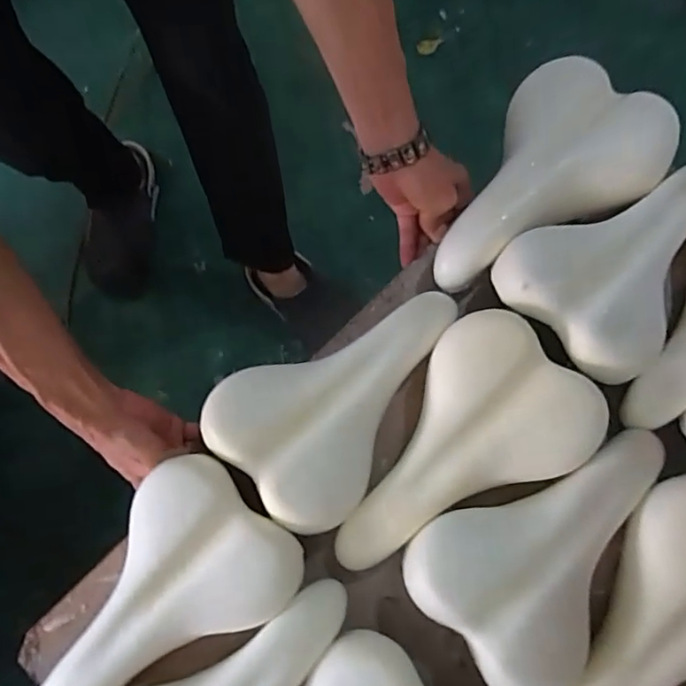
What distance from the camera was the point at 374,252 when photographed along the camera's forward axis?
3.719 ft

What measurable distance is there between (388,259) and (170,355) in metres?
0.45

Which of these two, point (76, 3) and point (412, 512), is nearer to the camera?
point (412, 512)

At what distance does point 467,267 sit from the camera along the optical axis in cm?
56.3

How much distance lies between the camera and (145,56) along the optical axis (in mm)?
1193

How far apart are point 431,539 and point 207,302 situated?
761 mm

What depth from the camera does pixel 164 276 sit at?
44.23 inches

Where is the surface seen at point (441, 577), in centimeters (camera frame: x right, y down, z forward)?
(8.0, 19.1, 45.3)

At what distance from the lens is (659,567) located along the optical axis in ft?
1.52

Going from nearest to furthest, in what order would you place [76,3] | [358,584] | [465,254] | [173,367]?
[358,584], [465,254], [173,367], [76,3]

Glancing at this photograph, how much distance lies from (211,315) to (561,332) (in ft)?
2.43

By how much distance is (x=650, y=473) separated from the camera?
500 millimetres

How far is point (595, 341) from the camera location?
0.50 meters

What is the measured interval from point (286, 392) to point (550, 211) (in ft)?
0.99

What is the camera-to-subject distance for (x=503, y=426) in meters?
0.48

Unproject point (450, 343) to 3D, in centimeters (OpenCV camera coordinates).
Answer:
(9.6, 0.3, 52.9)

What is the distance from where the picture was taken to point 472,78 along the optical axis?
52.56 inches

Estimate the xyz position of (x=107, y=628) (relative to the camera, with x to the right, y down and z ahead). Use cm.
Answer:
(-19.5, 23.7, 45.1)

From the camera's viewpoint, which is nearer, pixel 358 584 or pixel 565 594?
pixel 565 594

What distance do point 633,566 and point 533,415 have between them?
154 mm

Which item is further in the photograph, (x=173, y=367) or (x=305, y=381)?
(x=173, y=367)

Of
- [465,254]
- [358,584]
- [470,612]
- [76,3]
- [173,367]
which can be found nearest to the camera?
[470,612]

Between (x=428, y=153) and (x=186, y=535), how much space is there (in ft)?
1.30
